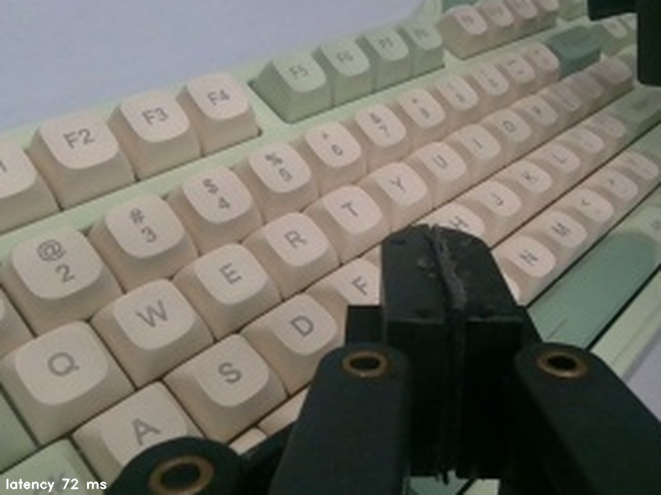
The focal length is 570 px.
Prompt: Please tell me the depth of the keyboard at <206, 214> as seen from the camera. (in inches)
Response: Approximately 5.2in.

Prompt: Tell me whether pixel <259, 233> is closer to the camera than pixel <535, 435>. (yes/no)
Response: no

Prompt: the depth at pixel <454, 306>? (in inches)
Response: Pixel <454, 306> sits about 3.2in away.

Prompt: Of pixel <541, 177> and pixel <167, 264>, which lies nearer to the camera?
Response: pixel <167, 264>

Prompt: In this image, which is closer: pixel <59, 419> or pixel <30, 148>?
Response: pixel <59, 419>

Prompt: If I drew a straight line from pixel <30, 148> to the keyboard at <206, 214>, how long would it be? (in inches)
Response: approx 1.6in

